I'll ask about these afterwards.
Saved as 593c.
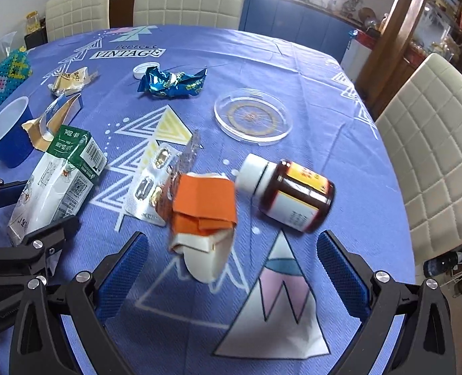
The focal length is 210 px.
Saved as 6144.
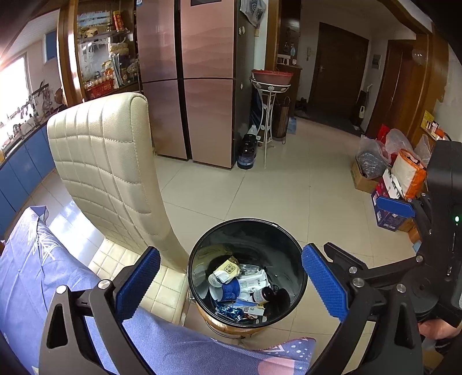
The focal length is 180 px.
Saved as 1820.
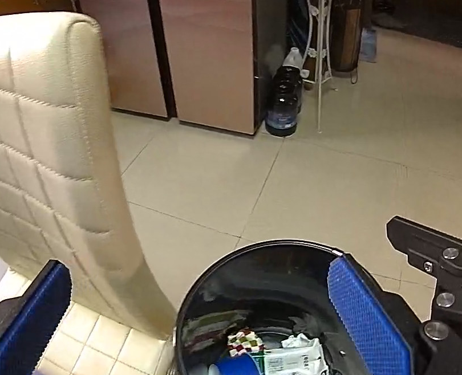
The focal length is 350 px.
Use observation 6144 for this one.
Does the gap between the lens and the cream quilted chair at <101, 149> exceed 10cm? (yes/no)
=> Yes.
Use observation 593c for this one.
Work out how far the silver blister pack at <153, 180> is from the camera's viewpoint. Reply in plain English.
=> The depth of the silver blister pack at <153, 180> is 16.6cm.
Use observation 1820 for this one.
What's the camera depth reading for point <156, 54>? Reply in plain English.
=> From the lens, point <156, 54> is about 142.8cm away.
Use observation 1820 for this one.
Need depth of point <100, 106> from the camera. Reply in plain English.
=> The camera depth at point <100, 106> is 25.1cm.
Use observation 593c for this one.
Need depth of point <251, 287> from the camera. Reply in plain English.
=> Looking through the camera, point <251, 287> is about 13.3cm away.
